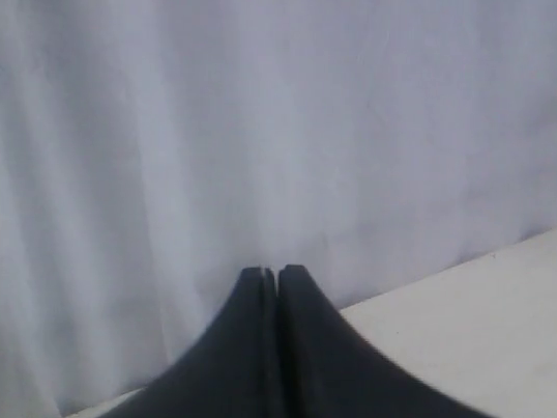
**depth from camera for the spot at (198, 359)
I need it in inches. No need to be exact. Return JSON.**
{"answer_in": 3}

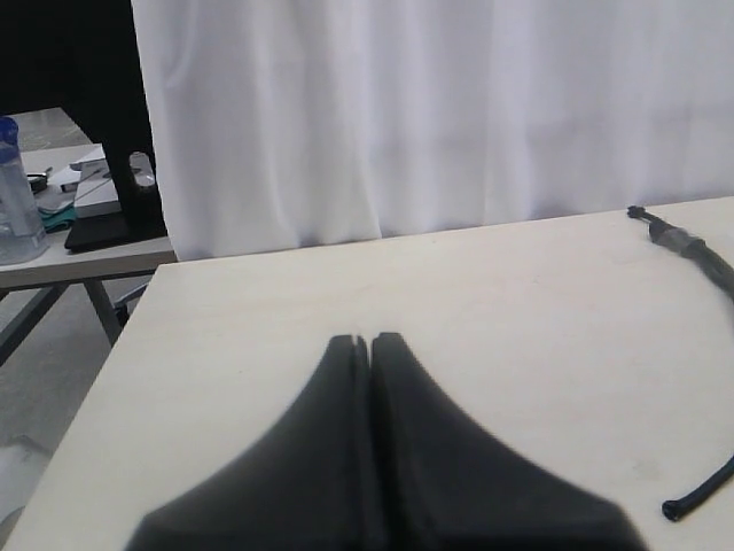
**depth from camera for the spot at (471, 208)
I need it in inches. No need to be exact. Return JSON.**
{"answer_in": 28}

